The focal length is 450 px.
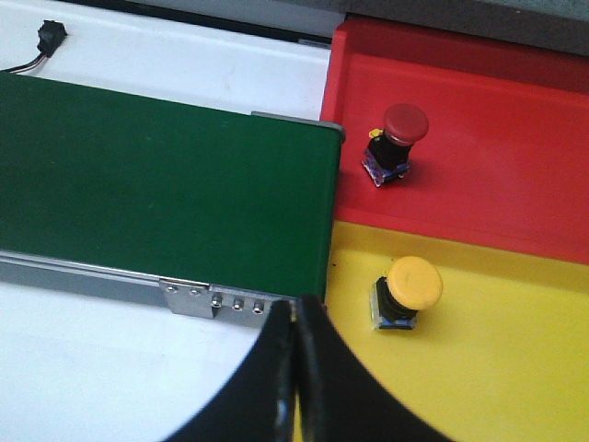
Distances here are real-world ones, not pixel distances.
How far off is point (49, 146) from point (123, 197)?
0.073 metres

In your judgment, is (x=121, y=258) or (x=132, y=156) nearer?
(x=121, y=258)

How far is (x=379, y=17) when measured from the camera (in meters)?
0.470

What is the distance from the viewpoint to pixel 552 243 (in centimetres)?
41.3

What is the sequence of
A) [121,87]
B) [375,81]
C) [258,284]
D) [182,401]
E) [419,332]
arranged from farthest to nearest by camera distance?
1. [375,81]
2. [121,87]
3. [419,332]
4. [182,401]
5. [258,284]

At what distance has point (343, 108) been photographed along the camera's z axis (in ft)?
1.561

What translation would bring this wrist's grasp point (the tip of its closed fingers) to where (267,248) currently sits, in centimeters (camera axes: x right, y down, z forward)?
(-2.0, -0.5, 20.1)

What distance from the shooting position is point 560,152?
1.540 feet

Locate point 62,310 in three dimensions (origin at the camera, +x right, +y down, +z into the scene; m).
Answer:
(-0.178, 0.078, 0.354)

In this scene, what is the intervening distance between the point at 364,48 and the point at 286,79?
0.098m

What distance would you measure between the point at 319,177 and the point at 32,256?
0.677ft

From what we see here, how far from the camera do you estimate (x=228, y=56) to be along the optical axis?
499 millimetres

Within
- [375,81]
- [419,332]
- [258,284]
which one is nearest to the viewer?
[258,284]

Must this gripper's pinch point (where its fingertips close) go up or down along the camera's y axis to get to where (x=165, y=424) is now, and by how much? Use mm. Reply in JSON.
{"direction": "down", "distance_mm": 118}

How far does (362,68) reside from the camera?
508mm

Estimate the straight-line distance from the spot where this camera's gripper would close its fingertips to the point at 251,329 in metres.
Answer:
0.253

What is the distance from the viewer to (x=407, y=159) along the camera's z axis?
0.406 meters

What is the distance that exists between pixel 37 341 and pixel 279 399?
1.102 ft

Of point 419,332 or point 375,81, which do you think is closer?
point 419,332

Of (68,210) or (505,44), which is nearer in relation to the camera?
(68,210)

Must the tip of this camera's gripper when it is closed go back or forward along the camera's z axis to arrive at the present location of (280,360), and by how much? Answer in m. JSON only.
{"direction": "back", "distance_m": 0.034}

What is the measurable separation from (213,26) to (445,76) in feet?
0.882

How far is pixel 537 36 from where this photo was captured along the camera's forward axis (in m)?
0.457

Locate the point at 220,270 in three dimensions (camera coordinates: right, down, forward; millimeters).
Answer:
(-48, 40, 306)

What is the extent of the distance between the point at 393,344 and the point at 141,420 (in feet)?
0.638

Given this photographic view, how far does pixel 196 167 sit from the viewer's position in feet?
1.132

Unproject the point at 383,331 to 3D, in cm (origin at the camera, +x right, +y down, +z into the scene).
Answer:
(7.4, 9.7, 36.5)
